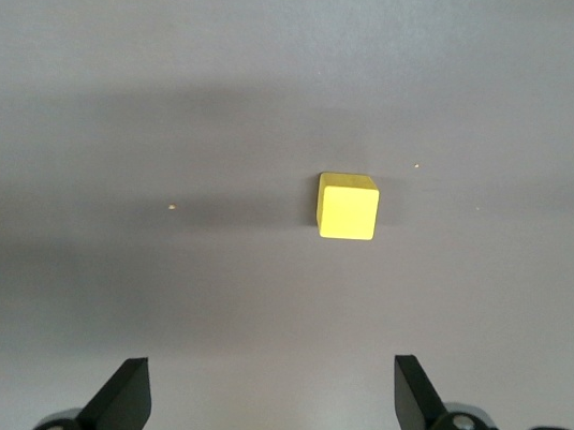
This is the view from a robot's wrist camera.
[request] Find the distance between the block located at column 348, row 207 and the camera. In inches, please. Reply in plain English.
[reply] Seen from the camera, the block located at column 348, row 207 lies at a depth of 14.9 in.
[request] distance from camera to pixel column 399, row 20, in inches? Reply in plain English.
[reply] Measured from the camera, pixel column 399, row 20 is 14.2 in away.
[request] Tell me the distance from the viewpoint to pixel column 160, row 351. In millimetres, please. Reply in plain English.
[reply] The z-distance from the camera to pixel column 160, row 351 is 496 mm.
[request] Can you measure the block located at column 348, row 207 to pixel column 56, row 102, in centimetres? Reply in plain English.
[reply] As the crow flies, the block located at column 348, row 207 to pixel column 56, row 102 is 28.9 cm.
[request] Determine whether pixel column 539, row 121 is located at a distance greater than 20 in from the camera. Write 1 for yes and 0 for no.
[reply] 0
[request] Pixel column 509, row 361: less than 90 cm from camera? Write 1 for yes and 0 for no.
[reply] 1
